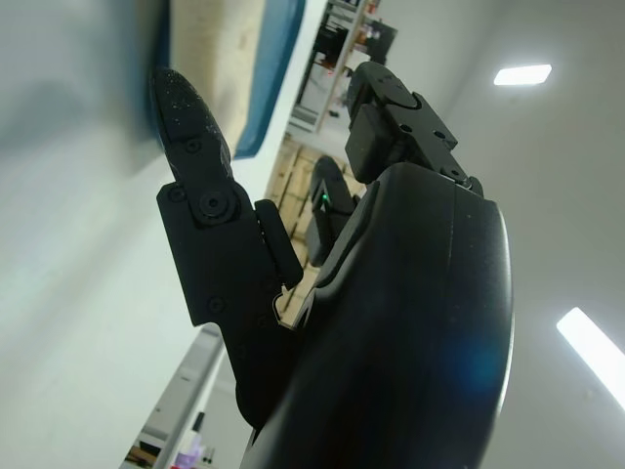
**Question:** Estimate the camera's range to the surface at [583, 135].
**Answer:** Approximately 8.0 ft

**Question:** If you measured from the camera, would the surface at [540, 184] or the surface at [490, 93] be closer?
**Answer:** The surface at [540, 184]

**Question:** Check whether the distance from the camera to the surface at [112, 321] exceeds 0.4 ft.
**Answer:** Yes

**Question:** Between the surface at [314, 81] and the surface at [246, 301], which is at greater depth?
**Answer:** The surface at [314, 81]

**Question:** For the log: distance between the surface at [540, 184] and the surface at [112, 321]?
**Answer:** Approximately 11.7 ft

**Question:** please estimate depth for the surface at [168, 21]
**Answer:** Approximately 0.4 ft

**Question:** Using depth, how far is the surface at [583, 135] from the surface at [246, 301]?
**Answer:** Approximately 11.5 ft

